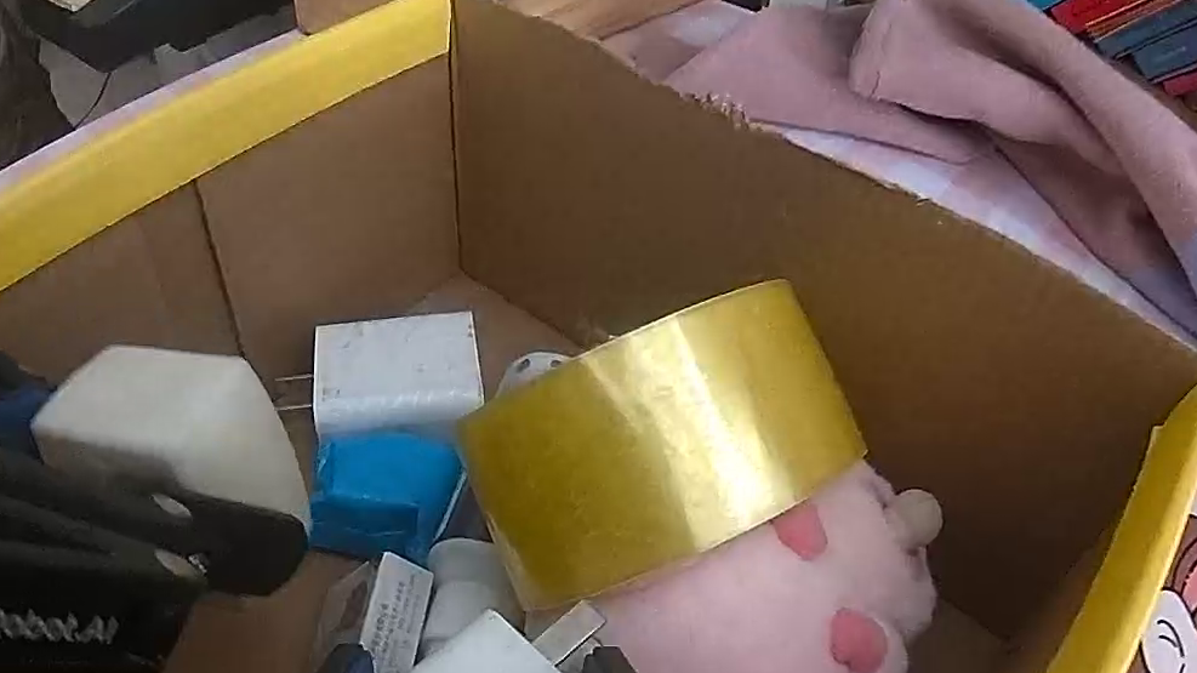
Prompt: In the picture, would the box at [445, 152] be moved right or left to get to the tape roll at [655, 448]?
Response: right

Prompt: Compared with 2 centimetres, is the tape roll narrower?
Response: No.

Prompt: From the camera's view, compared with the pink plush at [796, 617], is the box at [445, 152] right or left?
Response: left

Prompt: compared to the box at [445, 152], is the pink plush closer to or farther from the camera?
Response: closer

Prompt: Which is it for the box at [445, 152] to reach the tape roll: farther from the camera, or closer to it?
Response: closer

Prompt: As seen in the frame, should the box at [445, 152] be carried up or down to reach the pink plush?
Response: down

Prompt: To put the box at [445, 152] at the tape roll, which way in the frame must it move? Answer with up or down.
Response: down

